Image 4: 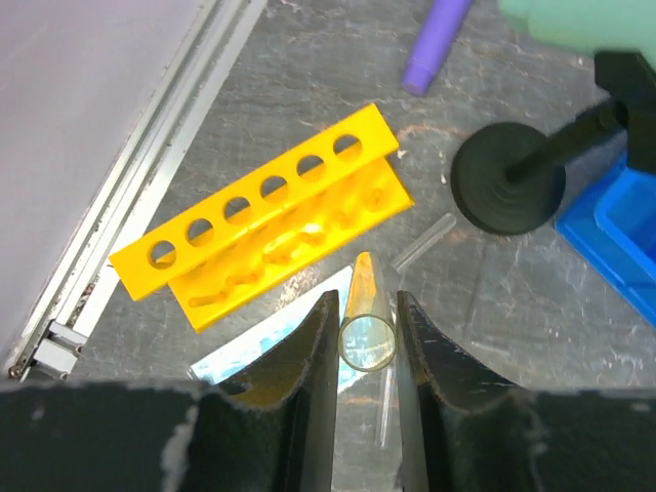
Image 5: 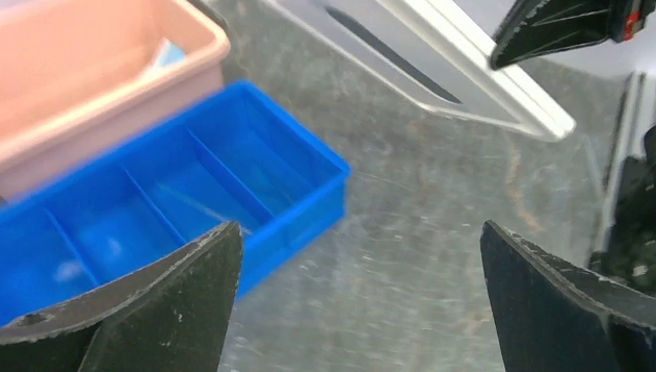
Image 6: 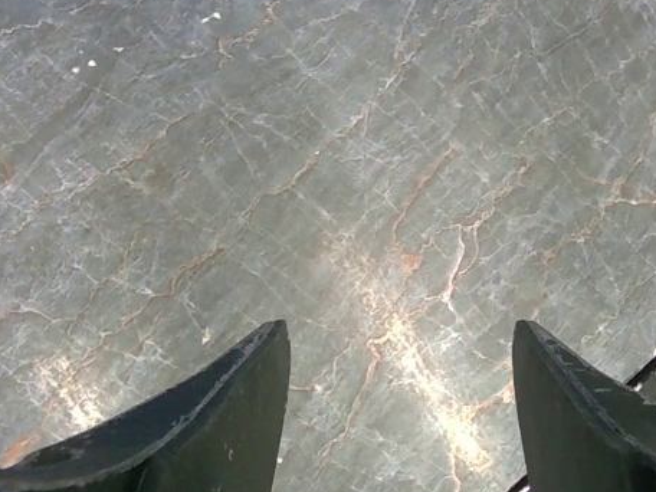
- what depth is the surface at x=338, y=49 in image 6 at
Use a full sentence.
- The depth at the surface at x=338, y=49 in image 6 is 12.6 inches.
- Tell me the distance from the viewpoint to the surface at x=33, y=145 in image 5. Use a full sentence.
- The depth of the surface at x=33, y=145 in image 5 is 16.9 inches.
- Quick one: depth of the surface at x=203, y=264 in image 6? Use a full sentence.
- The estimated depth of the surface at x=203, y=264 in image 6 from the camera is 11.7 inches.
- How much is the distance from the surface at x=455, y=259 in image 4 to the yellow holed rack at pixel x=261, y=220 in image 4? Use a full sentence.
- The surface at x=455, y=259 in image 4 and the yellow holed rack at pixel x=261, y=220 in image 4 are 7.4 inches apart.
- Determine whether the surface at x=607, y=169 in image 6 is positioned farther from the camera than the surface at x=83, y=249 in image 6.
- Yes
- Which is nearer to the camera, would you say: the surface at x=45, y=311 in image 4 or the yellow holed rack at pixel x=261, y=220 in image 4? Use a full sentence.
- Measured from the camera, the closer of the surface at x=45, y=311 in image 4 and the yellow holed rack at pixel x=261, y=220 in image 4 is the yellow holed rack at pixel x=261, y=220 in image 4.
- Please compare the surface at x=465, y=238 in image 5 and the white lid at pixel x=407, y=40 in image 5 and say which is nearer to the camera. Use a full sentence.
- From the camera's viewpoint, the closer of the surface at x=465, y=238 in image 5 and the white lid at pixel x=407, y=40 in image 5 is the white lid at pixel x=407, y=40 in image 5.
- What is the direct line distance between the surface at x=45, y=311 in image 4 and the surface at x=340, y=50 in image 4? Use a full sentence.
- From the surface at x=45, y=311 in image 4 to the surface at x=340, y=50 in image 4 it is 15.2 inches.
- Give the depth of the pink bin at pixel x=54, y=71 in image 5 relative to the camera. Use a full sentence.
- Seen from the camera, the pink bin at pixel x=54, y=71 in image 5 lies at a depth of 23.8 inches.
